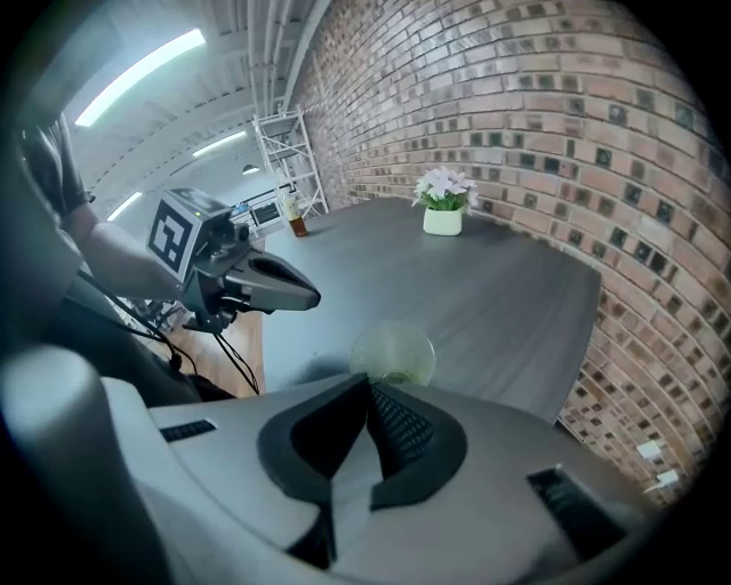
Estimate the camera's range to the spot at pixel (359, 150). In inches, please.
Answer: Around 41 inches.
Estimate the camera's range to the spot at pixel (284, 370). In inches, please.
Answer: Around 10 inches.
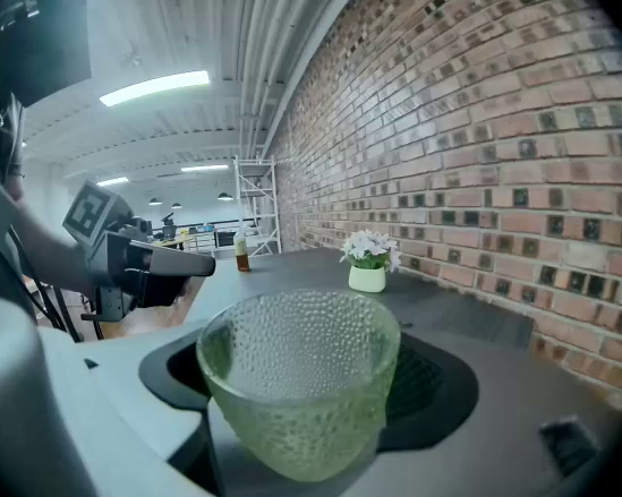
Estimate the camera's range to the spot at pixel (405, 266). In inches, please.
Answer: Around 26 inches.
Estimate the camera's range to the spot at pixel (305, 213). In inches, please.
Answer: Around 63 inches.
